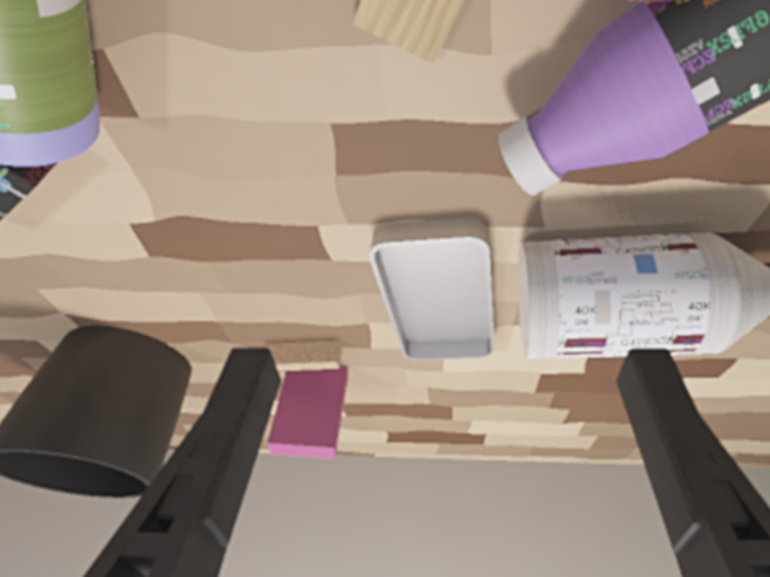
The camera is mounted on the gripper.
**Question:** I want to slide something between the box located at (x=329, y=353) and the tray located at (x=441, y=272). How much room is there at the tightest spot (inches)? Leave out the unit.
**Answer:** 2

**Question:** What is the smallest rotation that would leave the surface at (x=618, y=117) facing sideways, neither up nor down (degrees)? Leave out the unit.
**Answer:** 58

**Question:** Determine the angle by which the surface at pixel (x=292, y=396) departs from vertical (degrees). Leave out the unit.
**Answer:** 0

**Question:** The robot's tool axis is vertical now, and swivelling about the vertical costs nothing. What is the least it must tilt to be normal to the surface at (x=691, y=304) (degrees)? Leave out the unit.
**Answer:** 44

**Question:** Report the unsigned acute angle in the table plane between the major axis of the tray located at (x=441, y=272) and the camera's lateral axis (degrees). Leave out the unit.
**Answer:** 78

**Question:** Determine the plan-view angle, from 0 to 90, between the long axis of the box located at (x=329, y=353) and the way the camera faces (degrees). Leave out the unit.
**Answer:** 73

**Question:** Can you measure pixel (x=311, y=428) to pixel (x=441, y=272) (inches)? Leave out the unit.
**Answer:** 7

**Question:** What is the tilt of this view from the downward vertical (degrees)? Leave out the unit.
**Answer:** 52

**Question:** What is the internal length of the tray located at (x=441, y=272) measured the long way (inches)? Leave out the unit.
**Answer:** 5

